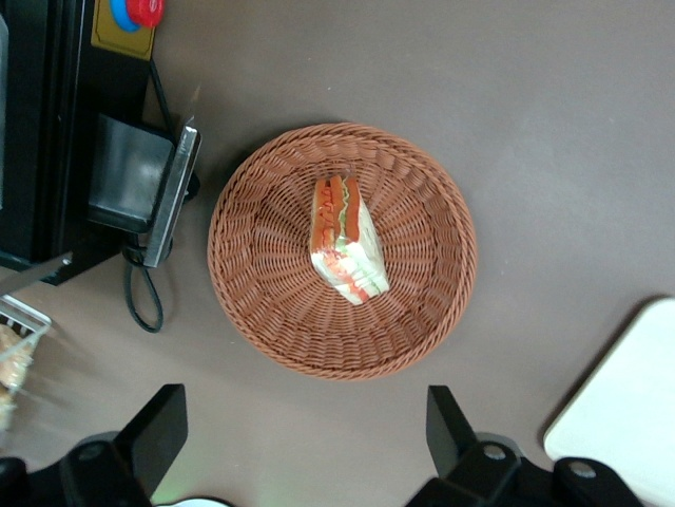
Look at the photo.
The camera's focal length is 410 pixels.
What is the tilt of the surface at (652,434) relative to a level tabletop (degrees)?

1

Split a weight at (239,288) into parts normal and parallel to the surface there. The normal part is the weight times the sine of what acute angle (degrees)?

34

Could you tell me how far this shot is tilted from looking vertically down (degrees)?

18

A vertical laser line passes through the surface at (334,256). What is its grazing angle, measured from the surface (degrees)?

70

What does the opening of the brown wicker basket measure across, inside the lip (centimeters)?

27.5

